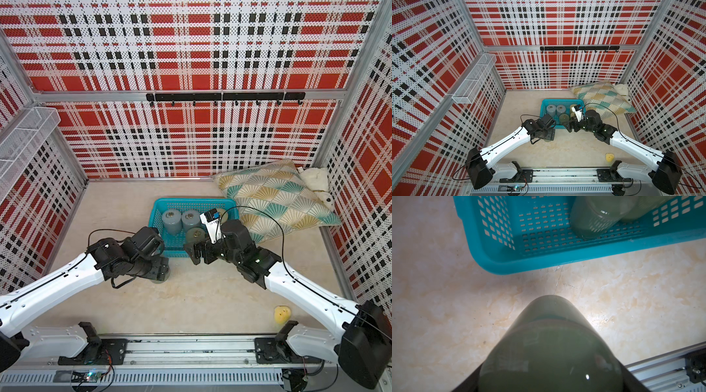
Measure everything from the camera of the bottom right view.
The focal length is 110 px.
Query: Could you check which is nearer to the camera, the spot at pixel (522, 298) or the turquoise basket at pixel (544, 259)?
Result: turquoise basket at pixel (544, 259)
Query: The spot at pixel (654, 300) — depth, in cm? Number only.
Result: 26.1
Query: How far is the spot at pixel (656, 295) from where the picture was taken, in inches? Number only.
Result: 10.3
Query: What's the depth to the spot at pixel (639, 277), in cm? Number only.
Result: 25.4
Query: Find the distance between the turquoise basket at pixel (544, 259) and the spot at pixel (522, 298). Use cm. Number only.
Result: 12.8
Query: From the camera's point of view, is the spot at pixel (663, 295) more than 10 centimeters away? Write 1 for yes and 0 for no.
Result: 1
